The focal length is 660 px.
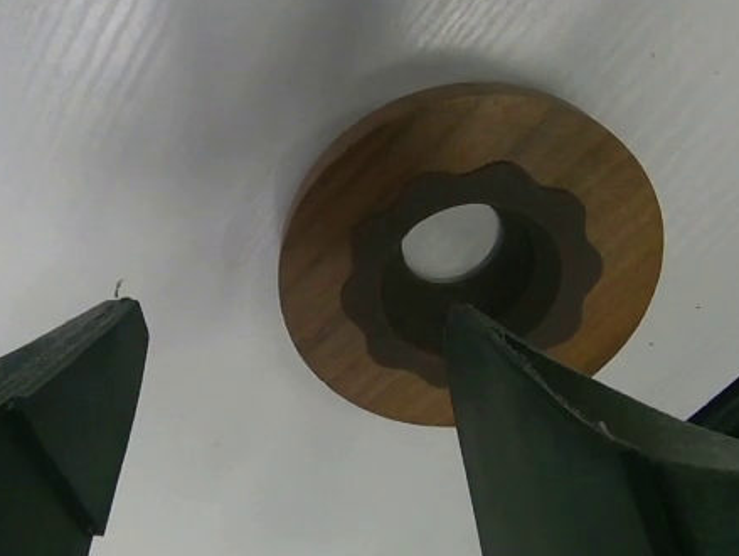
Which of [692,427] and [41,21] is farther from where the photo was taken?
[41,21]

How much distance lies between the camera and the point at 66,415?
3.97 inches

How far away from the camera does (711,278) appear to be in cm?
21.5

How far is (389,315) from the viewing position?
0.592ft

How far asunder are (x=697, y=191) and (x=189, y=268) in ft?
0.49

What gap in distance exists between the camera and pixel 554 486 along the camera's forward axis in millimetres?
83

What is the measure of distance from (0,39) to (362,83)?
3.66 inches

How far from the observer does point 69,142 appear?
17.0 centimetres

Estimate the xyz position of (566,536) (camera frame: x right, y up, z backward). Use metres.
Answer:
(0.022, -0.029, -0.079)

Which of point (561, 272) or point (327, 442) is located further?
point (327, 442)

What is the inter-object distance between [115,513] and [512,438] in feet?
0.65

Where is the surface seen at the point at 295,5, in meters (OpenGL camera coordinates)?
(-0.018, 0.068, -0.159)

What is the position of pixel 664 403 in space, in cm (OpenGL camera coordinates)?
(10.2, -4.3, -24.1)

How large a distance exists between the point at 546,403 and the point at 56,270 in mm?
155

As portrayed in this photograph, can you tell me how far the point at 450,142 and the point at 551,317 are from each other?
0.06 metres

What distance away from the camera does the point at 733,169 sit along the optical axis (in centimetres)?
19.5

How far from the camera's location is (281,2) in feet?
0.52

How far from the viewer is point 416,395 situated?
192mm

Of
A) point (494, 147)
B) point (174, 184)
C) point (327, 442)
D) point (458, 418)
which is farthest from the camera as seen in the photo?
point (327, 442)

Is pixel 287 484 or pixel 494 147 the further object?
pixel 287 484

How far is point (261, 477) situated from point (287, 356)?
0.06 m

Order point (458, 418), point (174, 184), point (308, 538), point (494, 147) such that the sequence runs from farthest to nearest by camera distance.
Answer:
point (308, 538) → point (174, 184) → point (494, 147) → point (458, 418)

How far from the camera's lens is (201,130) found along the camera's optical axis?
0.17 m
